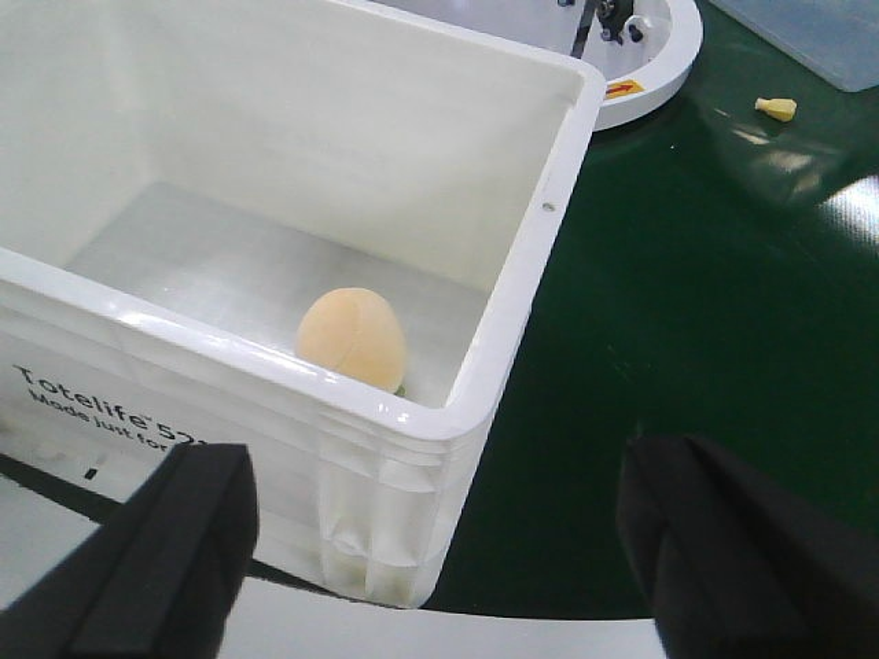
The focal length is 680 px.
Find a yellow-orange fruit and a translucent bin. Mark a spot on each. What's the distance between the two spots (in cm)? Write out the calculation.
Yellow-orange fruit: pixel (355, 337), depth ≈ 41.1 cm
Translucent bin: pixel (811, 28), depth ≈ 91.6 cm
Offset in the image plane ≈ 67.6 cm
Depth offset = 91.6 - 41.1 = 50.5 cm
Straight-line distance = sqrt(offset in the image plane^2 + depth offset^2) = sqrt(67.6^2 + 50.5^2) = 84.4 cm
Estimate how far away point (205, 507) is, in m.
0.092
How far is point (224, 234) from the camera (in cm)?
57.1
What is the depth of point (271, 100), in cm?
51.7
